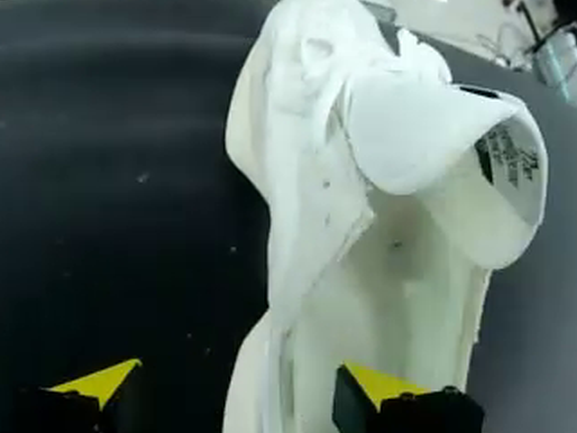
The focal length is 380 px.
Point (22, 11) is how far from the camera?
About 19.5 cm.
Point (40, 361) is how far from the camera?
About 15.8 cm.
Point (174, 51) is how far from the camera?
About 21.8 cm.
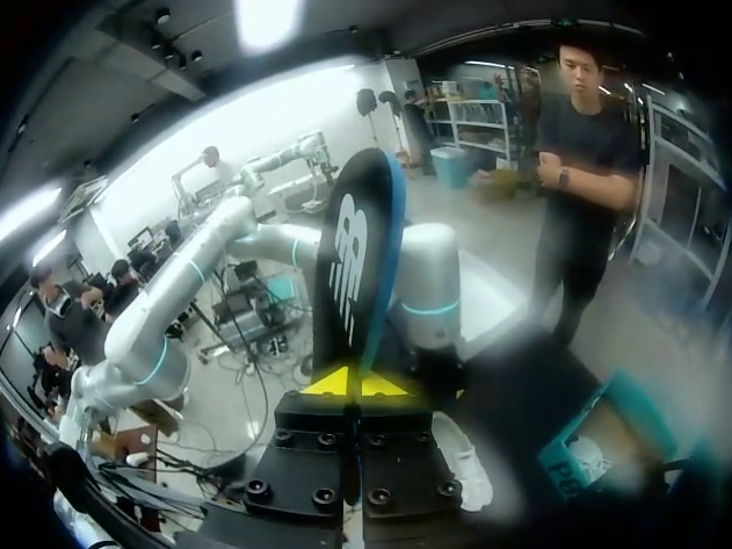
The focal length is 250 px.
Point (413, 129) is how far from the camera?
About 430.3 cm.
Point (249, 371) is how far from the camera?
About 175.9 cm.
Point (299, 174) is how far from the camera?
About 418.1 cm.
